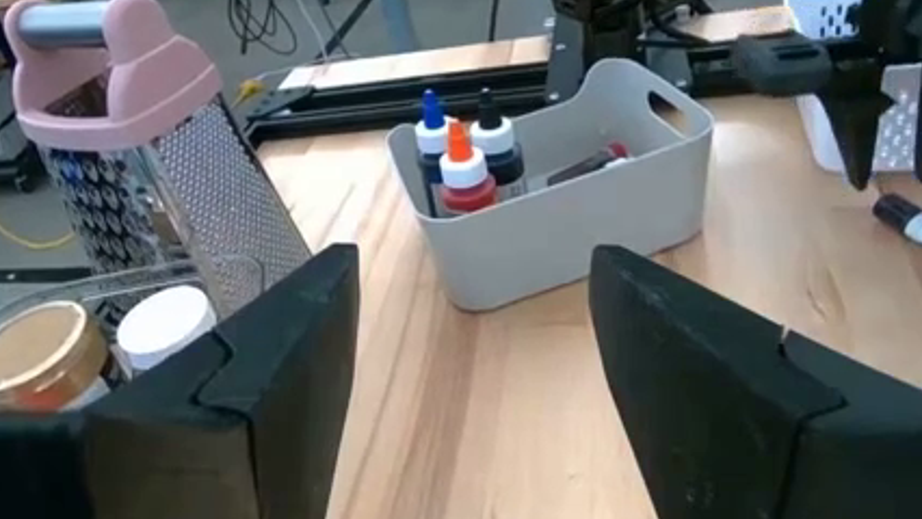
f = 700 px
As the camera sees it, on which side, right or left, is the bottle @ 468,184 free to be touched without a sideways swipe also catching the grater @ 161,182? right
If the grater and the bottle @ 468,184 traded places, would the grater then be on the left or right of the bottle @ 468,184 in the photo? right
